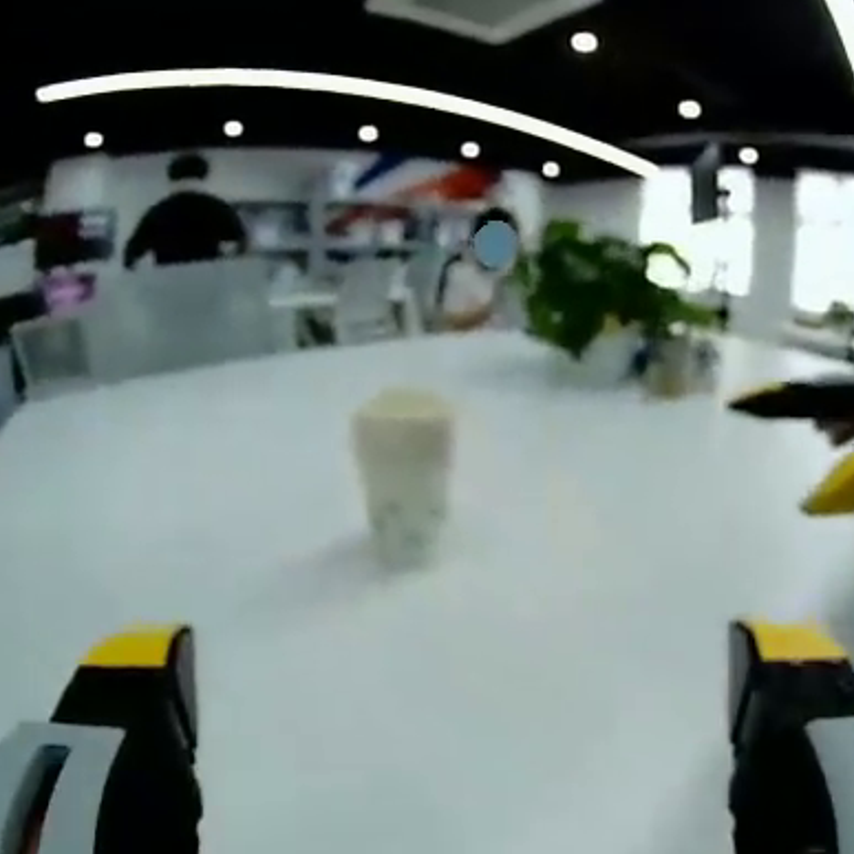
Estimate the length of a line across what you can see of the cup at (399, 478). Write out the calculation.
Real size ~ 5.8 cm
Edge pixels: (360, 478), (449, 478)
Size in pixels = 449 - 360 = 89 px
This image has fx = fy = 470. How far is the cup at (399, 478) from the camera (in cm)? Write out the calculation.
Depth = focal length * real size / size in pixels = 470 * 5.8 / 89 = 30.6 cm
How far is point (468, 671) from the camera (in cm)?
23.4
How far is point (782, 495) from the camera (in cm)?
41.5
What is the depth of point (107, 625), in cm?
23.3
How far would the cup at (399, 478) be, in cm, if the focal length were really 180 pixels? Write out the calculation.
Depth = focal length * real size / size in pixels = 180 * 5.8 / 89 = 11.7 cm
